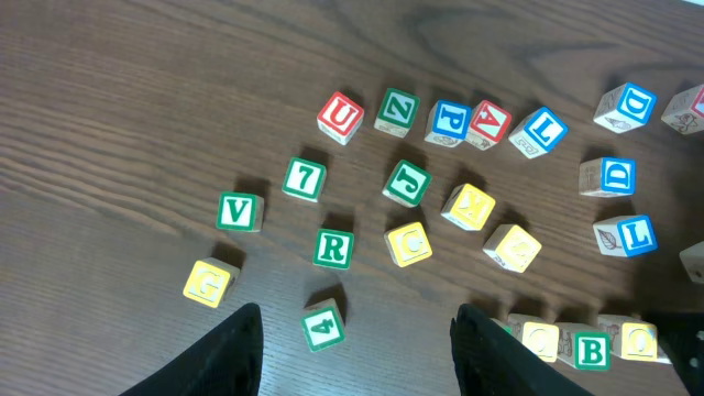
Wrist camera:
the yellow cube near (x=407, y=240) lateral offset from jaws: right 4.4 cm
fingertip distance (the blue-faced cube near (x=541, y=130)): 28.3 cm
the green picture cube near (x=304, y=180) side relative to gripper (left/right): left
fingertips to the yellow cube near (x=407, y=240) along approach axis: 17.9 cm
fingertip advance needed to reach the green picture cube near (x=304, y=180): 20.0 cm
